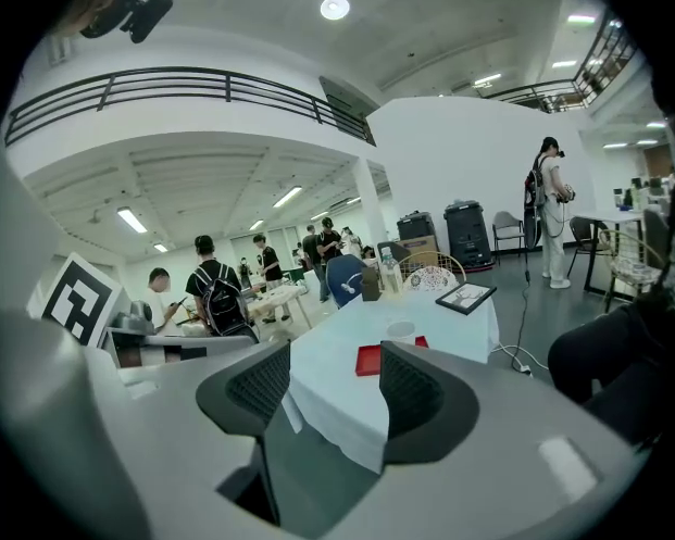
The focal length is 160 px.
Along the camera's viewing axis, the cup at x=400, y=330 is 40.7cm out.
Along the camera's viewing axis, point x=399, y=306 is 66.3cm out.
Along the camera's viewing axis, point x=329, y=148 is 206.3cm out.
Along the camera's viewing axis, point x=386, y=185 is 507.9cm out.
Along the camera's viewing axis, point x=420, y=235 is 246.7cm out.
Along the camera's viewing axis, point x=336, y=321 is 70.9cm out.
